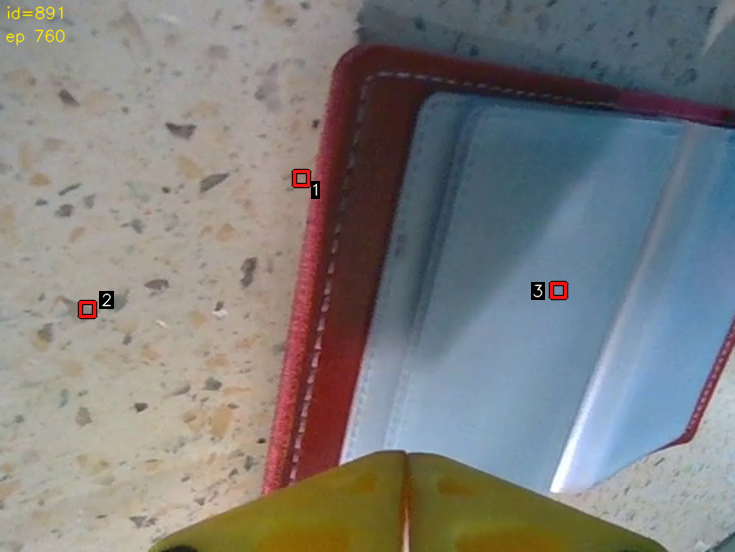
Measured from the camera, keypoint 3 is 11.3 centimeters away.
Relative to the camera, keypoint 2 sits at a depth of 7.5 centimeters.
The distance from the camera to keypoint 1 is 8.3 centimeters.
